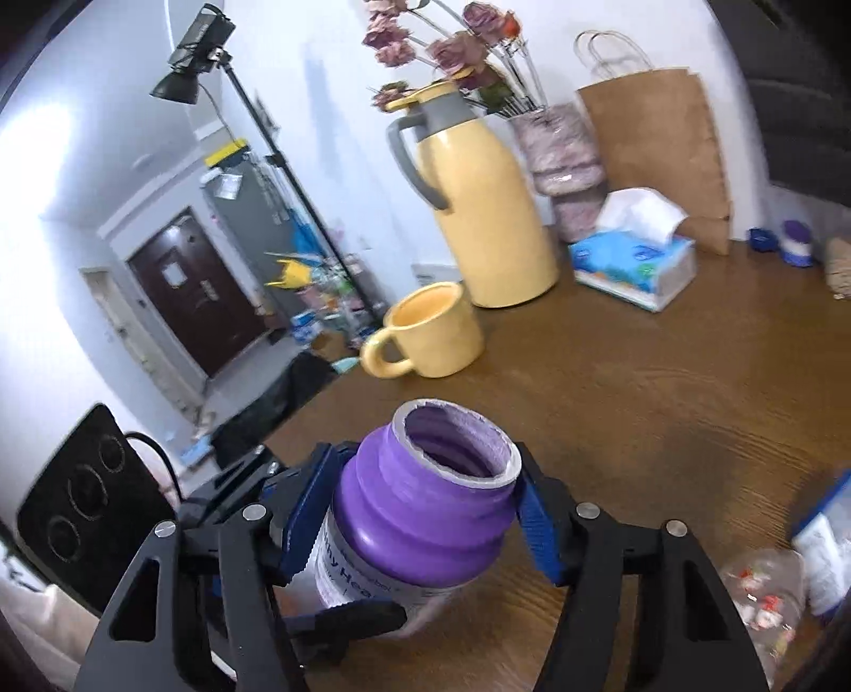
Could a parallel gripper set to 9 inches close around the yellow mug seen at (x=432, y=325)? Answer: Yep.
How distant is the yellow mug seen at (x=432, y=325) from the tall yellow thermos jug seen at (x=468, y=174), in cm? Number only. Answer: 18.3
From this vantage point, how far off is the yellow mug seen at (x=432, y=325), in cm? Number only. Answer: 33.7
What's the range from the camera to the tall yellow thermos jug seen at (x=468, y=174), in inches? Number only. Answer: 13.0
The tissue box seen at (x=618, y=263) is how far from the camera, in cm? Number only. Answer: 30.3
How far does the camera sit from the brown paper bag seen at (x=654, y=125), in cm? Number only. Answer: 26.8
